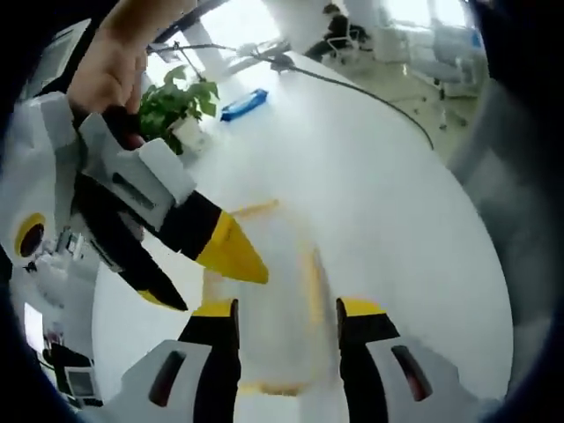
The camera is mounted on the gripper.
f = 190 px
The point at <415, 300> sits 15 cm from the camera.
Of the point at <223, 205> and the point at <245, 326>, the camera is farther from the point at <223, 205>.
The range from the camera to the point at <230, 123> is 54 cm.
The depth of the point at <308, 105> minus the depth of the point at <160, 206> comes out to 36 cm.
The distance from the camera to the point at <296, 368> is 15 cm.
